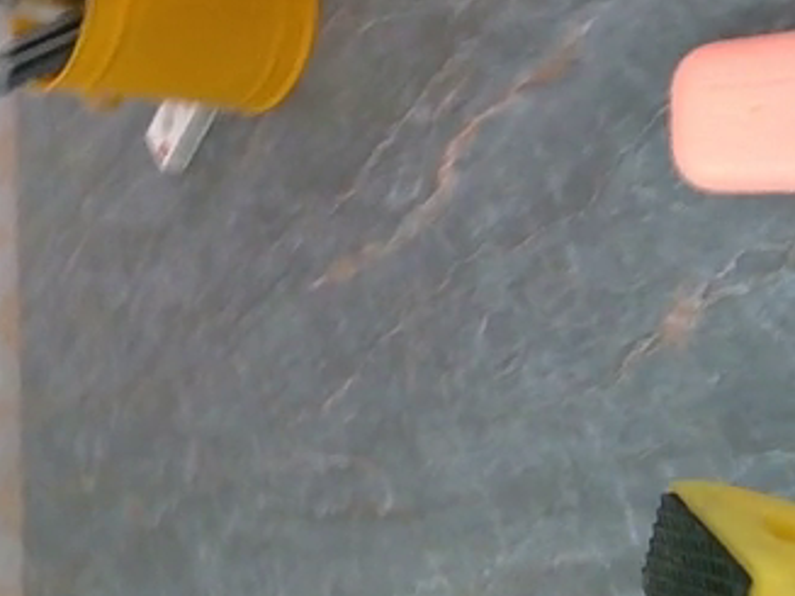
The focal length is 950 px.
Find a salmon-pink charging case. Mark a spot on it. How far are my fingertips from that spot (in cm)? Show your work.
Where the fingertips would meet: pixel (312, 524), depth ≈ 9.3 cm
Salmon-pink charging case: pixel (776, 113), depth ≈ 25.8 cm
Forward = object depth − fingertip depth = 25.8 − 9.3 = 16.5 cm
Right of the fingertips ≈ 12.7 cm
Down from the fingertips ≈ -5.0 cm
Distance = √(forward² + right² + down²) = √(16.5² + 12.7² + (-5.0)²) = 21.4 cm
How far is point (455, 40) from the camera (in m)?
0.383
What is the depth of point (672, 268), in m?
0.301
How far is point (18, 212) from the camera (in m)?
0.734
